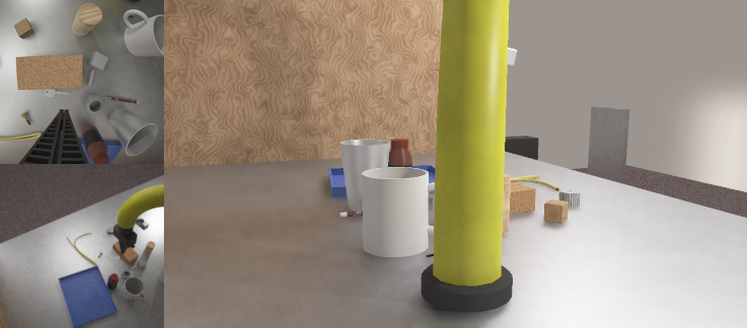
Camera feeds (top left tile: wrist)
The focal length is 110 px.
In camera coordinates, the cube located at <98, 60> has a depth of 209 mm.
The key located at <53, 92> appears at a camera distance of 228 mm.
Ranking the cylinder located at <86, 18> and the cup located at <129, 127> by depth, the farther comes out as the cup.
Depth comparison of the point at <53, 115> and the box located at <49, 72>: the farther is the point at <53, 115>.
